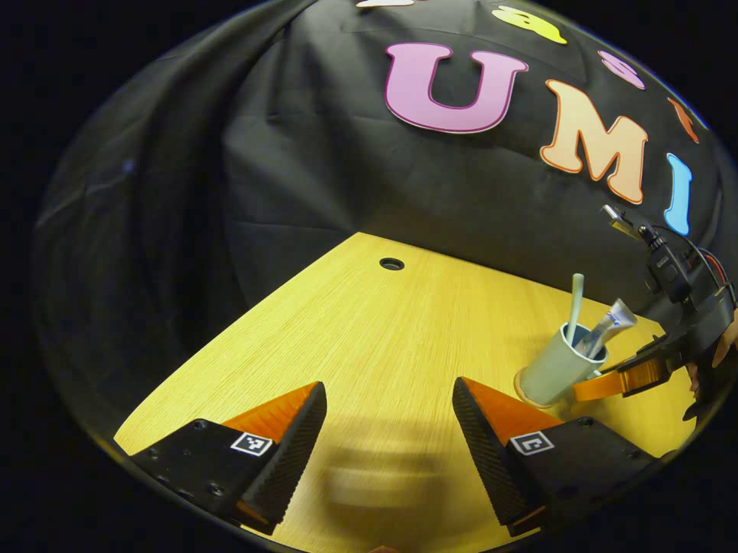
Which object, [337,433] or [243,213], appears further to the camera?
[243,213]

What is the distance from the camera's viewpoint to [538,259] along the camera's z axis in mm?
514

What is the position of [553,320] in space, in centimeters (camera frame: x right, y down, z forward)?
(38.3, 10.4, 39.9)

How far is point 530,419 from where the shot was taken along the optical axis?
0.076m

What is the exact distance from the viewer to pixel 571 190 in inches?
15.32

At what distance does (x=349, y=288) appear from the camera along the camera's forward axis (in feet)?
1.366

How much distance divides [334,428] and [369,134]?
2.000 feet

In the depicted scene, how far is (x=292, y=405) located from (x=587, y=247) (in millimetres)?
697

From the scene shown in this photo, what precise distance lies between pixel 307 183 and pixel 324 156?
0.290ft

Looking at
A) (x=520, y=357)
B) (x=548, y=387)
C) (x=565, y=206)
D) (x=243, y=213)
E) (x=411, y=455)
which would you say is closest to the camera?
(x=411, y=455)

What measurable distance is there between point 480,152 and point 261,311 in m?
0.542

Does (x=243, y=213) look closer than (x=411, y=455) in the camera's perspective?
No

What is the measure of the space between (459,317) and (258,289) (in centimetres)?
59.8

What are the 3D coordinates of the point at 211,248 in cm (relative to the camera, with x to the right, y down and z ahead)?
(-43.9, -8.9, 57.6)

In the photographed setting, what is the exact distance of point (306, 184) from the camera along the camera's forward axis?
0.563 metres

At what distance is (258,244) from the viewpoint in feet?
2.091

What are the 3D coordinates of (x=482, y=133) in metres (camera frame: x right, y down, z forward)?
(0.233, -0.354, 0.402)

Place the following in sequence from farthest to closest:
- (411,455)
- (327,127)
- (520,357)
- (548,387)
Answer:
(327,127) → (520,357) → (548,387) → (411,455)

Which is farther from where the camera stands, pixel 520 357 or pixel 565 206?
pixel 565 206

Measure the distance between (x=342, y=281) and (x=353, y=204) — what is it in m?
0.272

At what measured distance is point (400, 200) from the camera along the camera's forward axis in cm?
56.0

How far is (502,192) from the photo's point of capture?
0.465 metres

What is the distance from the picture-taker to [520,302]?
451 millimetres
